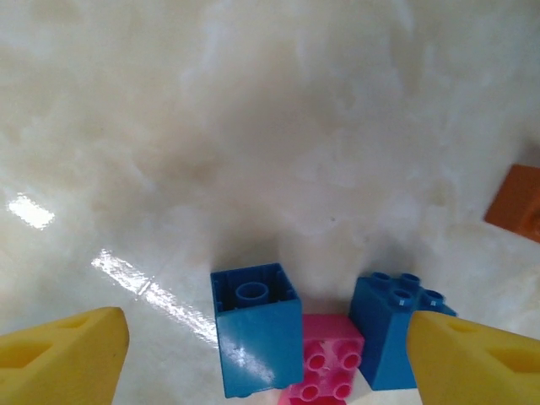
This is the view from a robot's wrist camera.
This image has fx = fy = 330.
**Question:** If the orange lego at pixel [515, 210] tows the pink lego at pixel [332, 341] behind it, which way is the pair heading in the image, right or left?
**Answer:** Right.

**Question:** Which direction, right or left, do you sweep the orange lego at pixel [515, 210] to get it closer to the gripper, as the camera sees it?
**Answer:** Left.

